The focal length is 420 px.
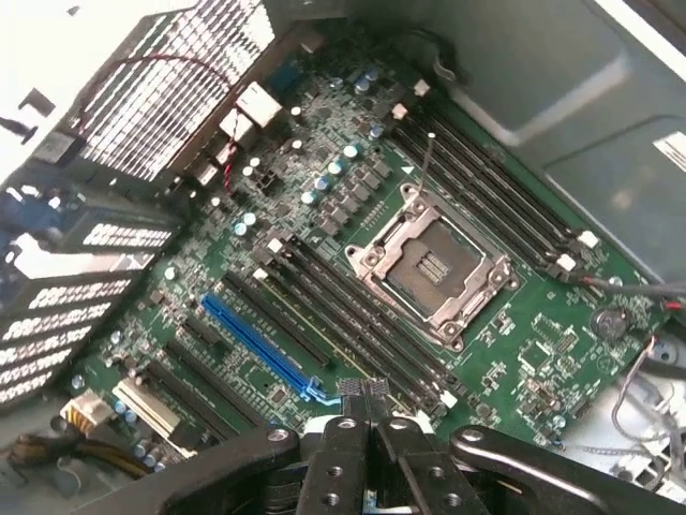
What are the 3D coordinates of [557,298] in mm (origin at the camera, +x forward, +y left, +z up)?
(283, -146, -24)

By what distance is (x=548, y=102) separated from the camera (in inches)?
8.51

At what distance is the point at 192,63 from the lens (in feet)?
0.656

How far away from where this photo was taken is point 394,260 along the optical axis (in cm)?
27.7

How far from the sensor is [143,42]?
0.165 m

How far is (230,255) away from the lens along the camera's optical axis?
0.286m

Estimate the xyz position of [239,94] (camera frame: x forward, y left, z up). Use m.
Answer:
(0.254, 0.062, 0.102)

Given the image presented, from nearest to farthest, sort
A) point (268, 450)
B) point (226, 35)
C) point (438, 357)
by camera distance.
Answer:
point (268, 450)
point (226, 35)
point (438, 357)

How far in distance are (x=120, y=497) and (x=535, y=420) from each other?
0.910 feet

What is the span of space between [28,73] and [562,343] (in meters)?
0.313

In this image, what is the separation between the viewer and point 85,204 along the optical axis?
17.8cm

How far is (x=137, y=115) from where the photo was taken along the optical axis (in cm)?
19.5

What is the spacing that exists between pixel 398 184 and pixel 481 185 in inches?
2.19

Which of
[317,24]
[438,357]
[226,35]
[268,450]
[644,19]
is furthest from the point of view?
[438,357]

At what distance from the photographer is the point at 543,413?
0.933ft

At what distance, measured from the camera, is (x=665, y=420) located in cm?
29.7

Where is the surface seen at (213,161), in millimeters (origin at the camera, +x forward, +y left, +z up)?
(274, 83, 66)

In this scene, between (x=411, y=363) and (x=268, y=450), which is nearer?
(x=268, y=450)

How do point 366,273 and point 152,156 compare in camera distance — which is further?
point 366,273

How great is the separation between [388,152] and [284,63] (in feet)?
0.289

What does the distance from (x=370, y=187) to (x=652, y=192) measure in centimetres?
15.5

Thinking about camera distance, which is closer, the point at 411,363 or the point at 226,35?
the point at 226,35

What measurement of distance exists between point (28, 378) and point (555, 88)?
1.096 ft
